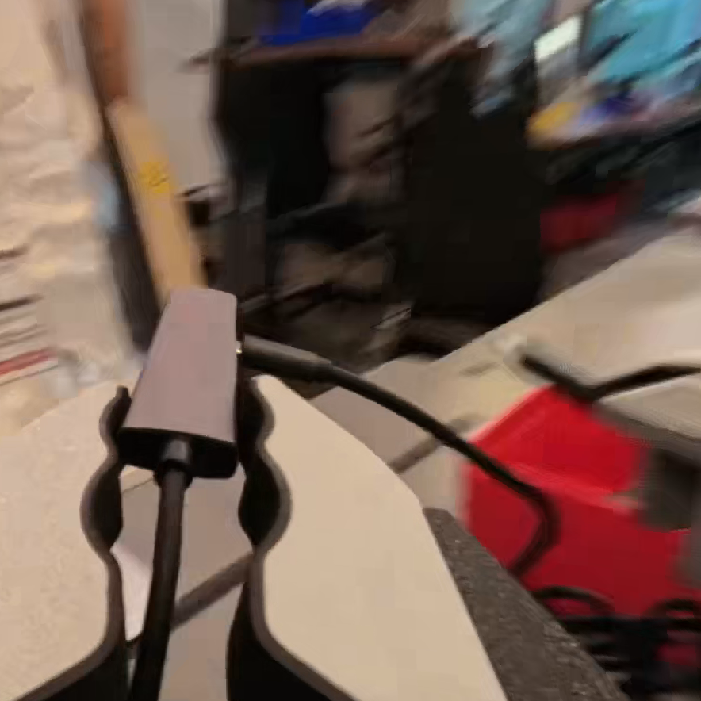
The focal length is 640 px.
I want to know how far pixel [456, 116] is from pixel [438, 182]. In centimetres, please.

roughly 14.8 centimetres

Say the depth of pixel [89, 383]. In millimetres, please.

It's about 354 millimetres away.

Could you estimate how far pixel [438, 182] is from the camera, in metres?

Somewhere near 1.527 metres.

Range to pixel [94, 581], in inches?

Close to 2.8 inches.

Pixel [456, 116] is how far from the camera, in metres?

I'd estimate 1.555 metres.

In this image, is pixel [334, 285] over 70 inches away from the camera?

yes

